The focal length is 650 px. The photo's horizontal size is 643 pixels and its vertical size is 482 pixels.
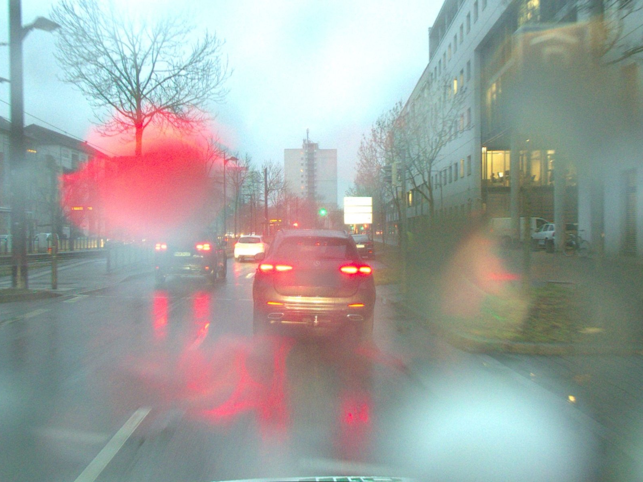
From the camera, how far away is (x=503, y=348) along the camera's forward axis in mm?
9041

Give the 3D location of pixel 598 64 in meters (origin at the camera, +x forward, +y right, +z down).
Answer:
(9.37, 3.99, -2.43)

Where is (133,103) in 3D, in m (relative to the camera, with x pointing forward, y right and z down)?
(25.84, -7.53, -5.25)

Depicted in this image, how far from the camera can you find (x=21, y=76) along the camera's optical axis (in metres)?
15.3

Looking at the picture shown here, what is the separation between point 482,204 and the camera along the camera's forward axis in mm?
48985

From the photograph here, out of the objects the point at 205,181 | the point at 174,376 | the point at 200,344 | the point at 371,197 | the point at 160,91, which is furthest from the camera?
the point at 371,197

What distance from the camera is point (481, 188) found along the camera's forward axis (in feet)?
158

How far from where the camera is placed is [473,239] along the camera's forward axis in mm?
48537

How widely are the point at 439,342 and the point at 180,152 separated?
32.1 meters

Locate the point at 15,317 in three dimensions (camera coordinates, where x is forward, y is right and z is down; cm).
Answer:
(1182, -560, 133)

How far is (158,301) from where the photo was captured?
61.3ft

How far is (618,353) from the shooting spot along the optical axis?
8239 mm

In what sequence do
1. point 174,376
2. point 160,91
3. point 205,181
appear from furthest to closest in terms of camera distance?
point 205,181 > point 160,91 > point 174,376

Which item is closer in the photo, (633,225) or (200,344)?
(200,344)

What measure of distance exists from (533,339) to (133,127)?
737 inches

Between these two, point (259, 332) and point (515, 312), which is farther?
point (515, 312)

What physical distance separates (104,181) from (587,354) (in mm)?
49565

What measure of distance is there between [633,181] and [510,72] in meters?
16.6

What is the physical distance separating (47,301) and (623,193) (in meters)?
19.6

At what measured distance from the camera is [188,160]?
39599mm

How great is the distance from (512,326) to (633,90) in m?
17.3

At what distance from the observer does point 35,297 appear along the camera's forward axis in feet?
47.5

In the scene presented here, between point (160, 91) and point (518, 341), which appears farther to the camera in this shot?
point (160, 91)
